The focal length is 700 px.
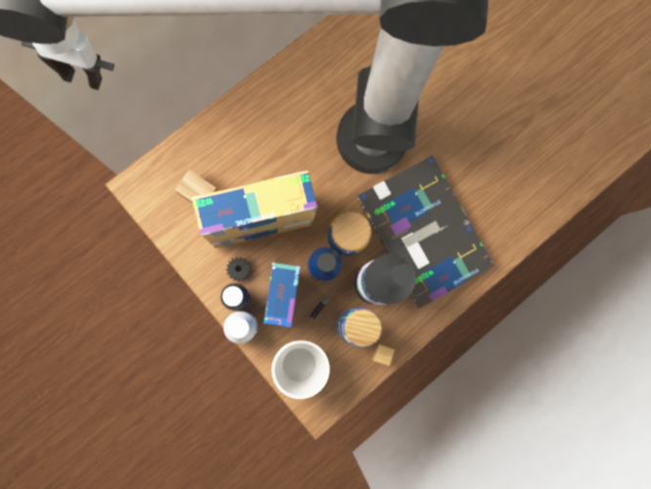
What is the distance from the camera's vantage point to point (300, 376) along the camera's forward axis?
4.032 feet

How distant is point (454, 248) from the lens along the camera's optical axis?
125.1 cm

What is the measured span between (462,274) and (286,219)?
0.354m

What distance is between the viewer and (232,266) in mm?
1221

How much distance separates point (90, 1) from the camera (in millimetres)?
757

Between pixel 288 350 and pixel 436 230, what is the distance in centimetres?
33.7

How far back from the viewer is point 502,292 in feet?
7.220

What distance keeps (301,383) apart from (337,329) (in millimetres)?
111

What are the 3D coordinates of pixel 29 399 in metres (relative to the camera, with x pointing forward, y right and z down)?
(2.089, -0.860, 0.450)

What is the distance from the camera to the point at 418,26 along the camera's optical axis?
0.645 meters

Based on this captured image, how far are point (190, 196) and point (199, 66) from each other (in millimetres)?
560

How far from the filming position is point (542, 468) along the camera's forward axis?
1118 mm

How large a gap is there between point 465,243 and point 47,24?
0.762 meters

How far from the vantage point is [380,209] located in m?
1.250

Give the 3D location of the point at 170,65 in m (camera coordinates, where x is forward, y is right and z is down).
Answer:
(1.519, -0.332, -0.382)

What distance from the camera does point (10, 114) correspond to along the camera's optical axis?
216.3 cm

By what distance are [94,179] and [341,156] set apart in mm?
1150

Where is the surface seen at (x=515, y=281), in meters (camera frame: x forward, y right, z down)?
(2.207, 0.605, 0.119)
